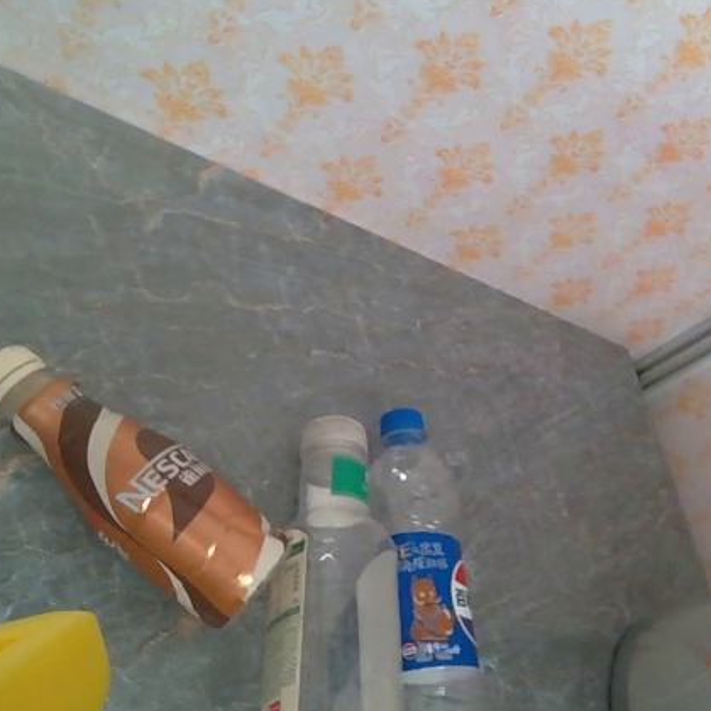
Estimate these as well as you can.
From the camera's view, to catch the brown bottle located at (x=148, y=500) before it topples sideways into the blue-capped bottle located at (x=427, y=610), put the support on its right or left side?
Right

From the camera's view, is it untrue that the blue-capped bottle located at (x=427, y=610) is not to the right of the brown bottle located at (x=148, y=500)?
Yes

